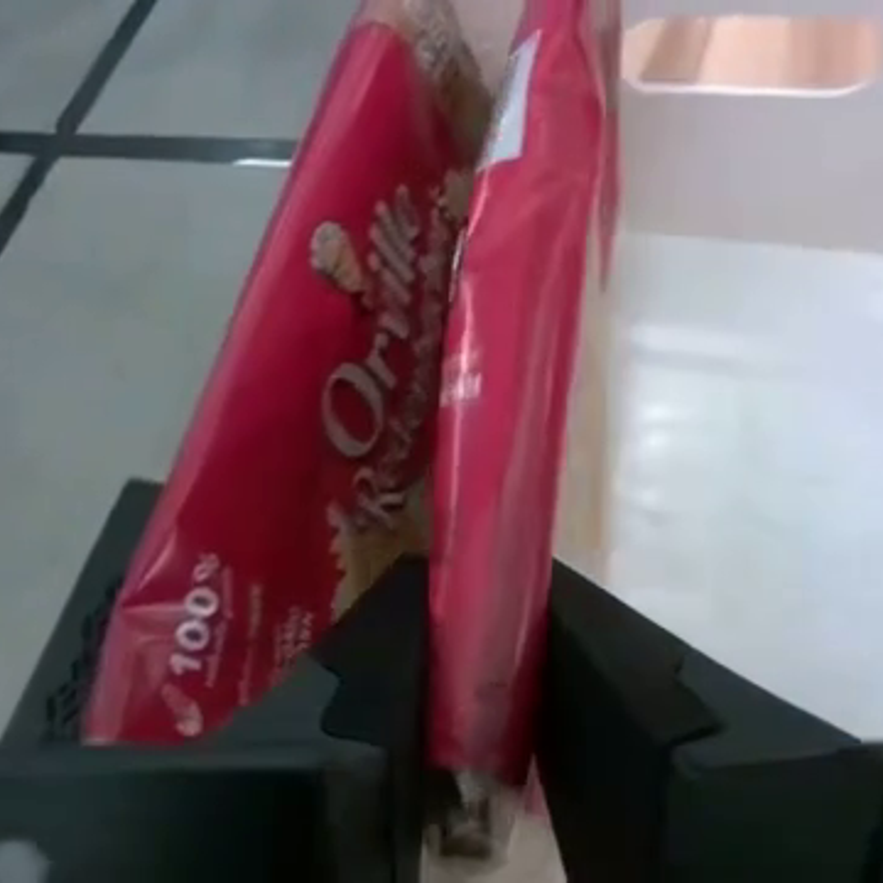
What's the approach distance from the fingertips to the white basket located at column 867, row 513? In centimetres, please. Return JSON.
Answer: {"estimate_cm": 7.3}
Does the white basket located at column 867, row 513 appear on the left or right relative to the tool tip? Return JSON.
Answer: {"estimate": "right"}
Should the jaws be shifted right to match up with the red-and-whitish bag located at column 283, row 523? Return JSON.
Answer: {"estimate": false}
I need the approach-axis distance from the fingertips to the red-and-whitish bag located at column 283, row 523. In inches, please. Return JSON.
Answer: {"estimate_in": 0.5}
